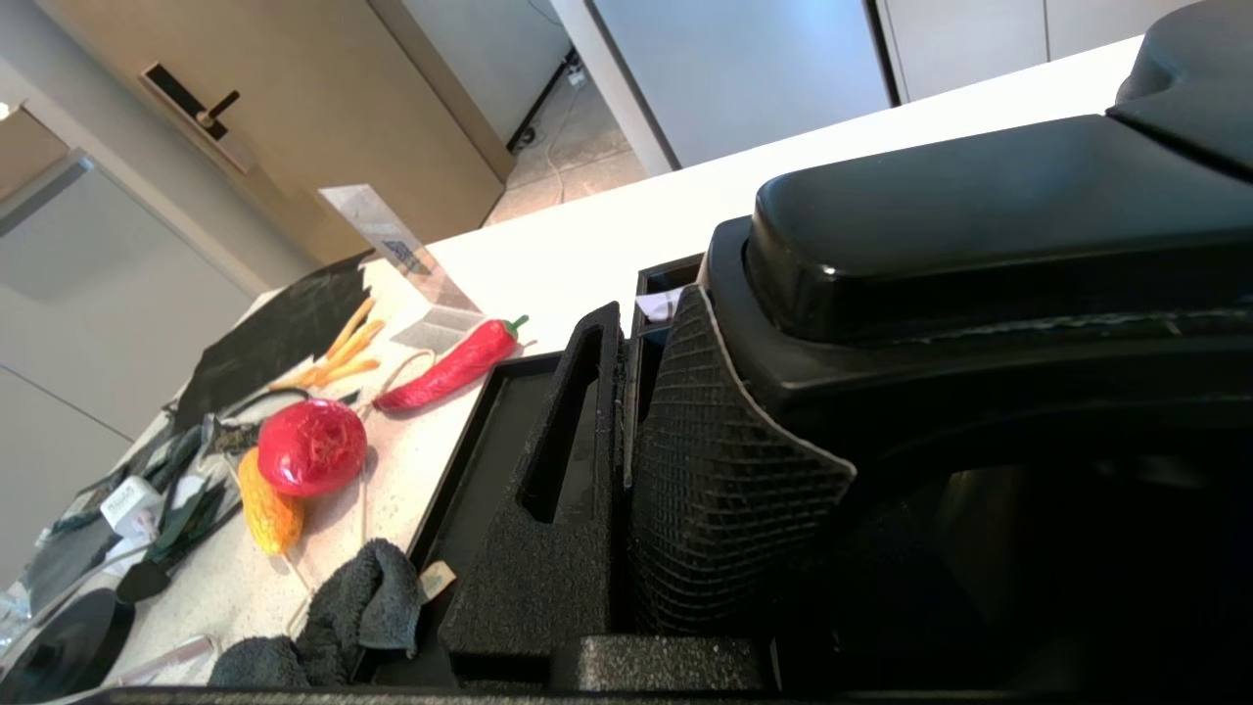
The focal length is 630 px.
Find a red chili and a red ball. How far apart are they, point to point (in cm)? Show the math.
Red chili: at (485, 349), depth ~ 51.9 cm
Red ball: at (310, 461), depth ~ 48.0 cm
Offset in the image plane ~ 15.2 cm
Depth offset = 51.9 - 48.0 = 3.9 cm
Distance = sqrt(offset in the image plane**2 + depth offset**2) = sqrt(15.2**2 + 3.9**2) = 15.7 cm
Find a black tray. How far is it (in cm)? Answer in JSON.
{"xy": [467, 495], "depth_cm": 44.0}
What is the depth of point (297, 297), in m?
0.904
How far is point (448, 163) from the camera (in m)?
2.823
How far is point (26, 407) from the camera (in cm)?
147.2
